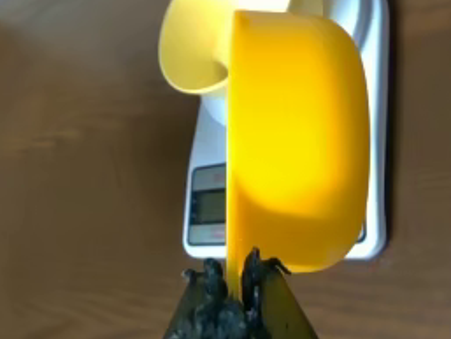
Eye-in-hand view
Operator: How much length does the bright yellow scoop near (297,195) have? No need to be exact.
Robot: It measures roughly 0.05 meters.
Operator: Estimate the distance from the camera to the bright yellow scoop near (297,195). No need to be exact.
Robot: Roughly 0.11 meters from the viewpoint.
